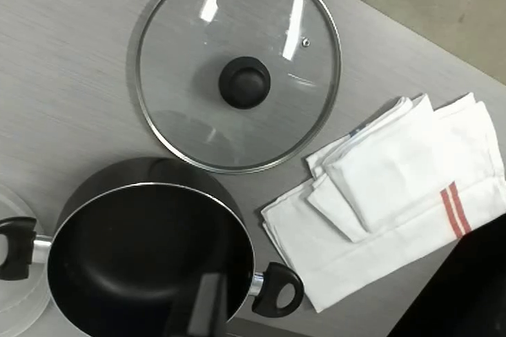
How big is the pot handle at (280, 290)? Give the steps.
Physical size ≈ 5.8 cm
Edges: (260, 288), (304, 293)
Size in pixels = √((304 - 260)² + (293 - 288)²) = 44 px
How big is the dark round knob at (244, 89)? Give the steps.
Physical size ≈ 5.6 cm
Edges: (244, 56), (244, 109)
Size in pixels = 109 - 56 = 53 px
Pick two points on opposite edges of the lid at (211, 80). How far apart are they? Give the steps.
Physical size ≈ 24.0 cm
Edges: (137, 80), (338, 80)
Size in pixels = 338 - 137 = 201 px
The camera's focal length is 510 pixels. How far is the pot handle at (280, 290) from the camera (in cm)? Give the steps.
Depth = focal length · physical size / size in pixels = 510 · 5.8 / 44 = 67.2 cm
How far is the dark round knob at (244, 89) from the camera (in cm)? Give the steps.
Depth = focal length · physical size / size in pixels = 510 · 5.6 / 53 = 53.9 cm
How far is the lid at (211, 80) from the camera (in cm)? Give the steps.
Depth = focal length · physical size / size in pixels = 510 · 24.0 / 201 = 60.9 cm
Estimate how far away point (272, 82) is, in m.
0.612
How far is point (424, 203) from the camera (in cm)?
71.9
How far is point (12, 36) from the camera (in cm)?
53.5
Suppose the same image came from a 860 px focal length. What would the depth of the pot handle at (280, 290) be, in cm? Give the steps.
Depth = focal length · physical size / size in pixels = 860 · 5.8 / 44 = 113.4 cm
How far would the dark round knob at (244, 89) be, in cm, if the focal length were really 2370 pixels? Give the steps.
Depth = focal length · physical size / size in pixels = 2370 · 5.6 / 53 = 250.4 cm
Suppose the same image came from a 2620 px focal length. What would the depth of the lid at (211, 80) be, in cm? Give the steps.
Depth = focal length · physical size / size in pixels = 2620 · 24.0 / 201 = 312.8 cm
